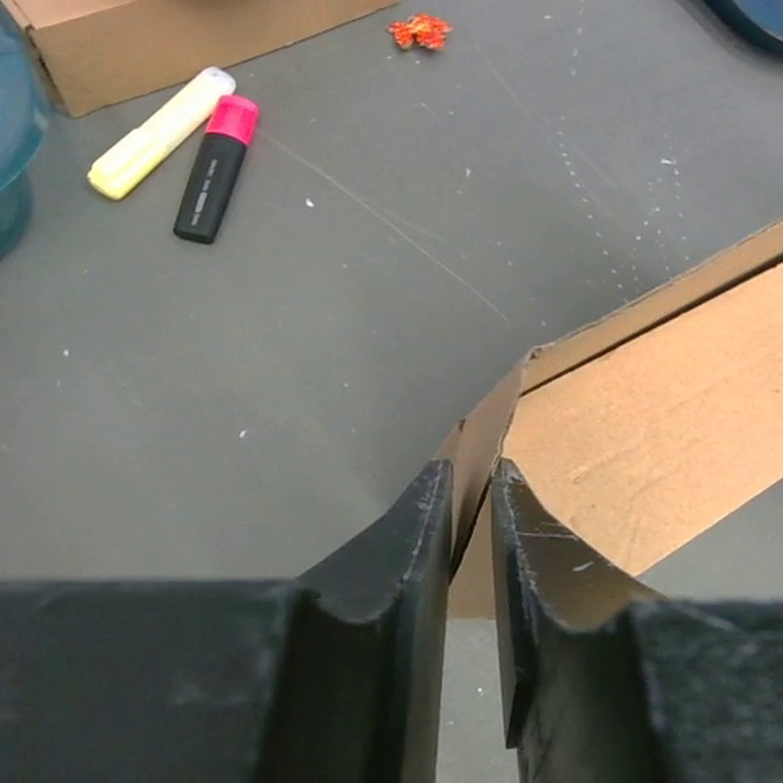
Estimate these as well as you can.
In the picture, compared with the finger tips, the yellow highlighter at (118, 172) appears higher.
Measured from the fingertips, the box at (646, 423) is 6.8 centimetres away.
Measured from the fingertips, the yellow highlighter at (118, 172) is 34.4 centimetres away.
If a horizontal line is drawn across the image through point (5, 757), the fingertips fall above it.
